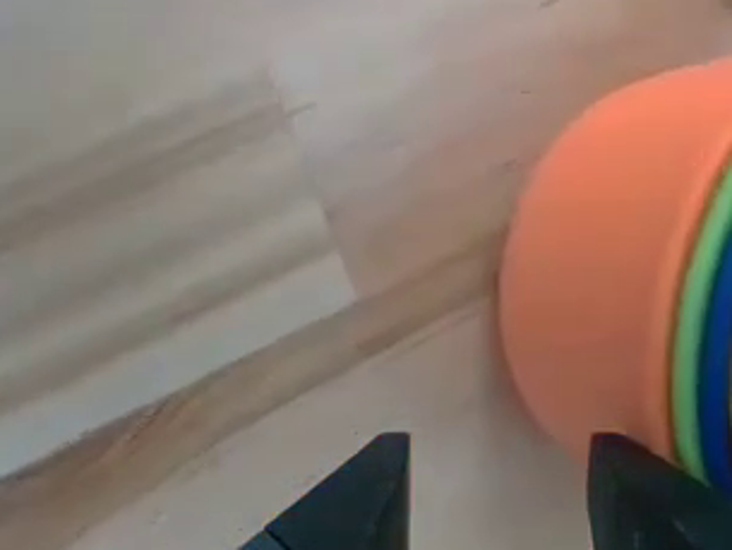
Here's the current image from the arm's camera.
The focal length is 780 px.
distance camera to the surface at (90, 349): 12 cm
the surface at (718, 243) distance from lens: 9 cm
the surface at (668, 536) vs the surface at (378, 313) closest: The surface at (668, 536)
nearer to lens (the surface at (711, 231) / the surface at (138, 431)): The surface at (711, 231)
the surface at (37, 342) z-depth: 12 cm
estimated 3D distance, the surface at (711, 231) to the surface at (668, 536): 4 cm
